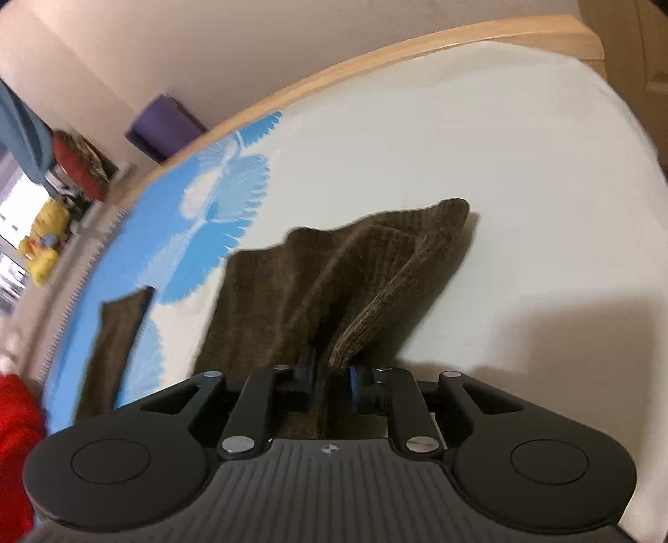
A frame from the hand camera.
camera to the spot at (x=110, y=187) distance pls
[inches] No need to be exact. About 41 in from the camera.
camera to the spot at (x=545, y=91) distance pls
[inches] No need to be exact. About 7 in from the camera.
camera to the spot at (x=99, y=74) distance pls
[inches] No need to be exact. About 34 in from the camera.
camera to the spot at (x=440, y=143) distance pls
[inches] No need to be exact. About 9 in from the camera.
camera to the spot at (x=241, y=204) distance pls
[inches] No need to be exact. About 14 in from the camera.
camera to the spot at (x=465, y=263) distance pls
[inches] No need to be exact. About 6 in from the camera.
